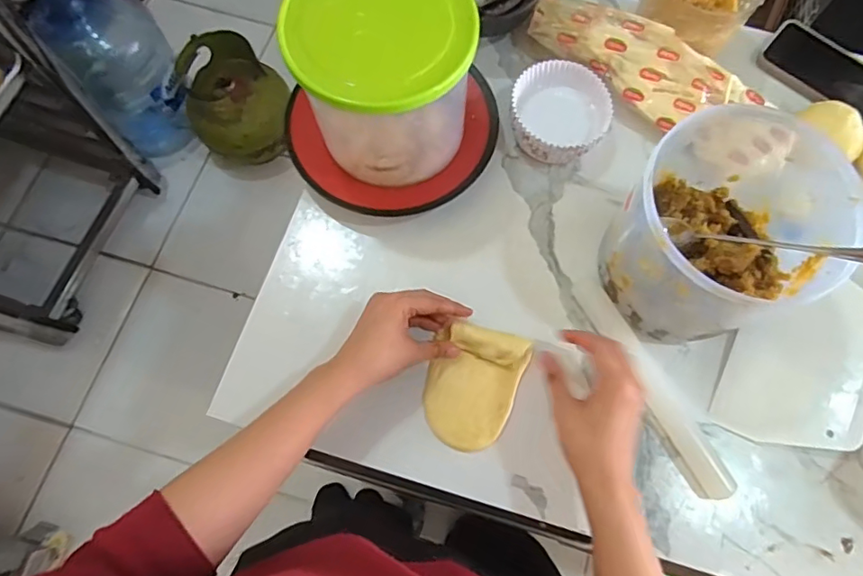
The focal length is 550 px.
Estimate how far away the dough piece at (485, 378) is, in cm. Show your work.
Endpoints: (494, 330), (450, 448)
True size ≈ 11.4 cm
Size in pixels = √((494 − 450)² + (448 − 330)²) = 126 px
Depth = focal length × true size ÷ size in pixels = 550 × 11.4 ÷ 126 = 49.8 cm
